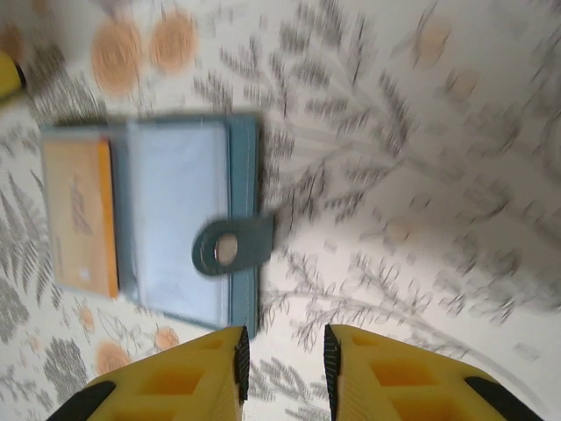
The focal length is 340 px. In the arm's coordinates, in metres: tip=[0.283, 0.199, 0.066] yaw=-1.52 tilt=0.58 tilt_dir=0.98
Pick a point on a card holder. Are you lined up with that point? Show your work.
Card holder: pixel (166, 219)
Going straight down, the gripper lands at: (347, 283)
Error right in the image ≈ -0.090 m
Error up in the image ≈ 0.024 m
Image right, in the arm's axes = (cos(yaw), sin(yaw)) = (cos(-1.52), sin(-1.52)) = (0.051, -0.999)
Image up, in the arm's axes = (-sin(yaw), cos(yaw)) = (0.999, 0.051)
Move = error right × image right + error up × image up = -0.090 × (0.051, -0.999) + 0.024 × (0.999, 0.051) = (0.019, 0.091) m
Target = tip + move = (0.283, 0.199) + (0.019, 0.091) = (0.302, 0.290) m
Length of the move = √(0.019² + 0.091²) = 0.093 m
Lined up (within 0.02 m)? 0.093 ≥ 0.02, so no
